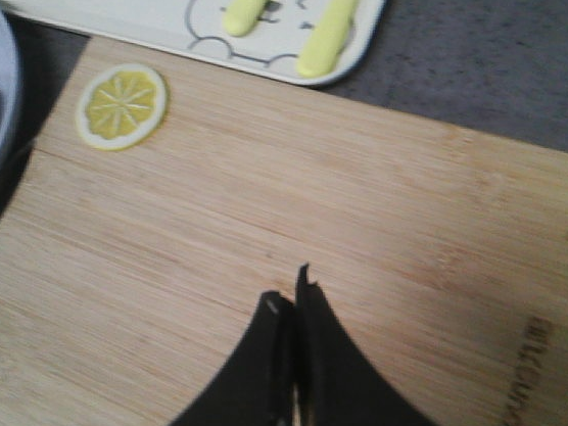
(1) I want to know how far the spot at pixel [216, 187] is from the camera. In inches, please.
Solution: 11.2 inches.
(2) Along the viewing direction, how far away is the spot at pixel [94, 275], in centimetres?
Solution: 28.5 centimetres.
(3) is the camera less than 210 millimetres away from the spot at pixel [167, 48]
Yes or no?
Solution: No.
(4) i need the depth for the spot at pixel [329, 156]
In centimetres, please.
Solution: 27.5 centimetres.
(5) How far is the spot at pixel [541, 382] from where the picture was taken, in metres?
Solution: 0.231 metres.
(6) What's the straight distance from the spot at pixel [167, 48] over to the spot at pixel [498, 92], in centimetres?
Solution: 20.0 centimetres.
